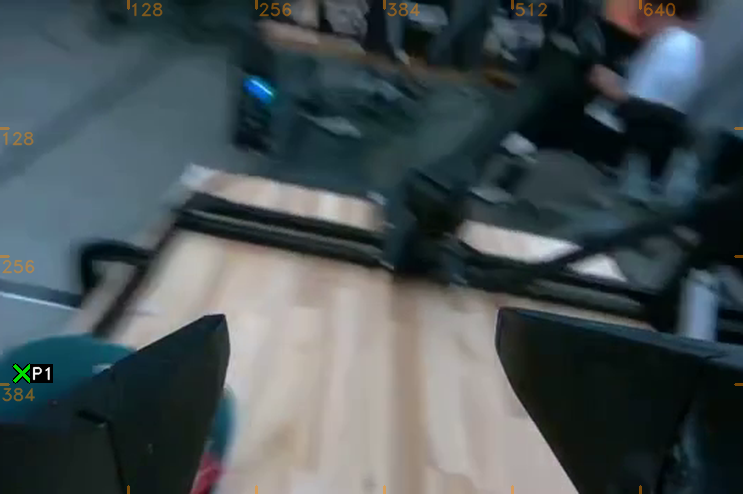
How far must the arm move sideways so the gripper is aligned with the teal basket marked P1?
0.243 meters left.
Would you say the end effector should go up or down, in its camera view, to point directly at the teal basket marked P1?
Down.
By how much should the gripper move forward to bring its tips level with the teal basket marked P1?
0.200 meters.
